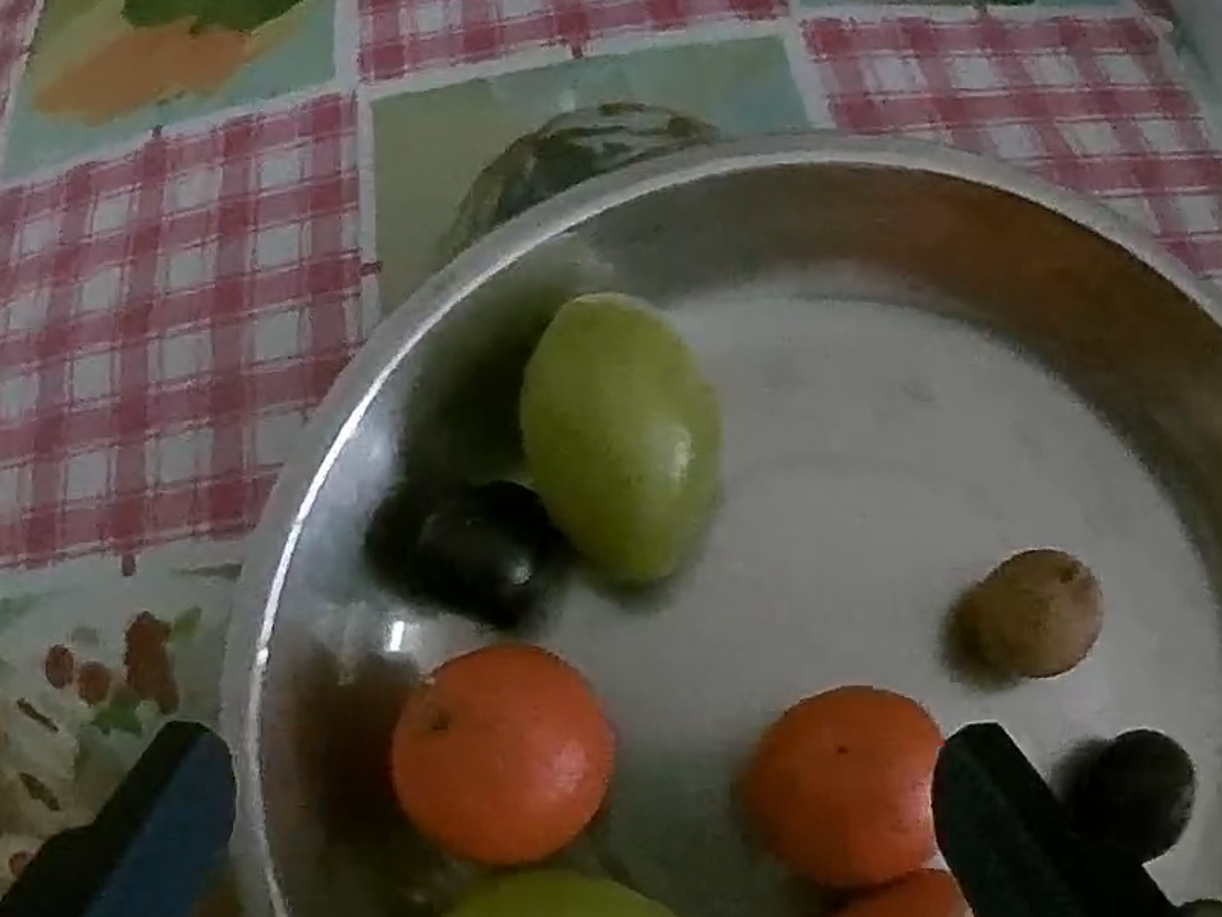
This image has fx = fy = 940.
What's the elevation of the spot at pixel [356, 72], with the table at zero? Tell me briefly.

The spot at pixel [356, 72] is 0.0 cm above the table.

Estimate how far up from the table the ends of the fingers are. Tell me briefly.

The fingertips are 5.1 cm off the table.

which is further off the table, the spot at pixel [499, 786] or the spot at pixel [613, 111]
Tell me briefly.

The one that's higher is the spot at pixel [499, 786].

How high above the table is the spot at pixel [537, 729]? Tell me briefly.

Relative to the table, the height of the spot at pixel [537, 729] is 3.3 cm.

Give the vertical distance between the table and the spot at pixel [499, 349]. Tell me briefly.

Relative to the table, the height of the spot at pixel [499, 349] is 1.9 cm.

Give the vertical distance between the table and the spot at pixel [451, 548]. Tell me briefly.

Measured up from the table, the spot at pixel [451, 548] is at 1.9 cm.

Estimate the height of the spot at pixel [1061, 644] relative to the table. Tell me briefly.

Relative to the table, the height of the spot at pixel [1061, 644] is 2.2 cm.

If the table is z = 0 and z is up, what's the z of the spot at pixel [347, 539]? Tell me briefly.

Measured up from the table, the spot at pixel [347, 539] is at 2.0 cm.

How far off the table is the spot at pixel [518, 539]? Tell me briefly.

Relative to the table, the height of the spot at pixel [518, 539] is 1.8 cm.

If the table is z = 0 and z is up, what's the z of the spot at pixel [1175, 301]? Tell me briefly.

Measured up from the table, the spot at pixel [1175, 301] is at 3.0 cm.

